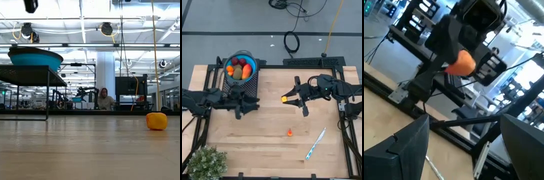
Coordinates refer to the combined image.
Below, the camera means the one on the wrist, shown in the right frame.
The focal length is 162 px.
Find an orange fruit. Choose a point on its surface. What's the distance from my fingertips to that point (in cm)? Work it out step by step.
Where the fingertips would meet: pixel (464, 119), depth ≈ 11.0 cm
Orange fruit: pixel (461, 63), depth ≈ 19.2 cm
Ahead = object depth - fingertip depth = 19.2 - 11.0 = 8.2 cm
Right of the fingertips ≈ 0.4 cm
Down from the fingertips ≈ -5.3 cm
Distance = √(ahead² + right² + down²) = √(8.2² + 0.4² + (-5.3)²) = 9.8 cm
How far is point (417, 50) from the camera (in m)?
1.062
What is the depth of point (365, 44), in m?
3.099
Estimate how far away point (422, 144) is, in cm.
8.7
